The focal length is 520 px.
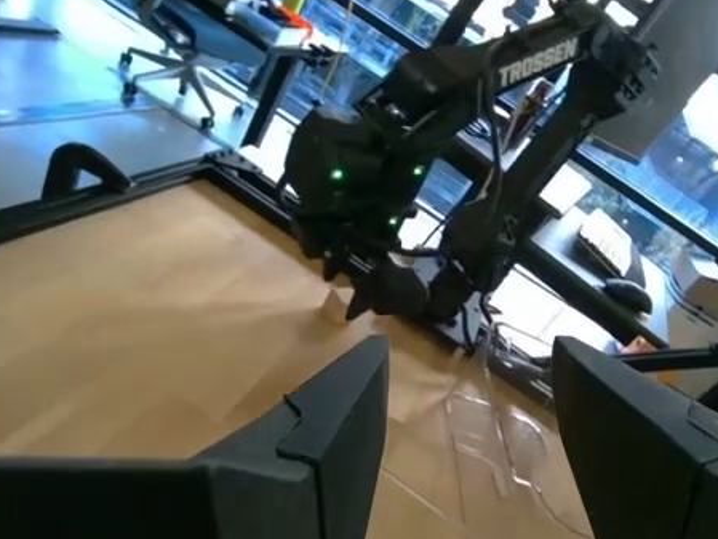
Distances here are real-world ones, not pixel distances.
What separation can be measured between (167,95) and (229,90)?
1.441ft

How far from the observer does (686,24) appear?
87.1 centimetres

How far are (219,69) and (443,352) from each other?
3232 mm

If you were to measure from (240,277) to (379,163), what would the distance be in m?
0.239

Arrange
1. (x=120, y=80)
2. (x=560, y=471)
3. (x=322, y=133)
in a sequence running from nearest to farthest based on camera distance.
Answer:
(x=322, y=133) < (x=560, y=471) < (x=120, y=80)

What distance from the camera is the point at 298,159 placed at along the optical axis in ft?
1.490

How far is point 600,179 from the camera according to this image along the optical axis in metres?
3.261

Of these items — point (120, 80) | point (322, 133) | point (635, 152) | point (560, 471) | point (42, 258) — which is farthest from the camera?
point (120, 80)

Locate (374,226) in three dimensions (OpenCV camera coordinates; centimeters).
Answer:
(1.7, -4.1, 49.0)

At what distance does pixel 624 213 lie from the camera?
325.9 centimetres

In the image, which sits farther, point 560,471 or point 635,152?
point 635,152

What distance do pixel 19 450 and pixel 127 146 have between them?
7.987 feet

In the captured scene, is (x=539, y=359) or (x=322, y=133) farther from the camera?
(x=539, y=359)

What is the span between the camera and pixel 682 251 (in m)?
3.186

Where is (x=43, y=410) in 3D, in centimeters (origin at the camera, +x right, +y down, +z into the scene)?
(-21.5, 9.7, 38.0)

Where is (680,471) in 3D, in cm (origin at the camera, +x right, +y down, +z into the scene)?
(3.7, 2.3, 5.5)

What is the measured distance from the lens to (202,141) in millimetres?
2925

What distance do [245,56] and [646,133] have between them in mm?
2433

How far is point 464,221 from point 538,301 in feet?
1.377

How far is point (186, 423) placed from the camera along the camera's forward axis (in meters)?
0.422

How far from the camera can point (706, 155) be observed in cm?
302.5

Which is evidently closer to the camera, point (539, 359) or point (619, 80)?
point (619, 80)

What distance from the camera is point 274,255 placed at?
0.674 m
